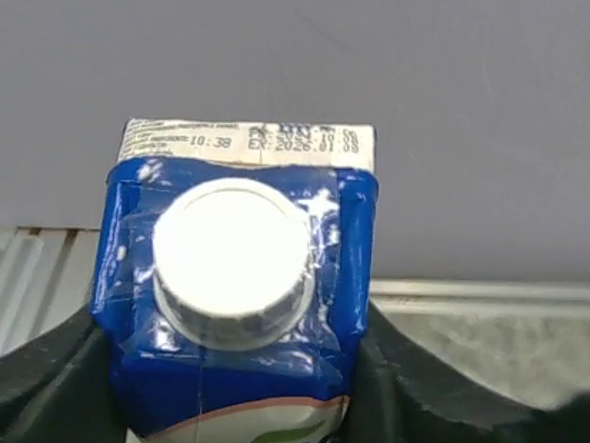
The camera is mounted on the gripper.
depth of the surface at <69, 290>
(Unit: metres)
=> The depth is 0.38 metres.
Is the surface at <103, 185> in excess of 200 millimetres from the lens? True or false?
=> True.
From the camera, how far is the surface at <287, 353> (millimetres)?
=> I'd estimate 93 millimetres.
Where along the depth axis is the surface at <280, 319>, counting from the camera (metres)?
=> Depth: 0.09 metres.
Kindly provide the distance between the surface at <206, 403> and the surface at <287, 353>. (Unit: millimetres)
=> It's about 17 millimetres.
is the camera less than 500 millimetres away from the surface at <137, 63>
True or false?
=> True.
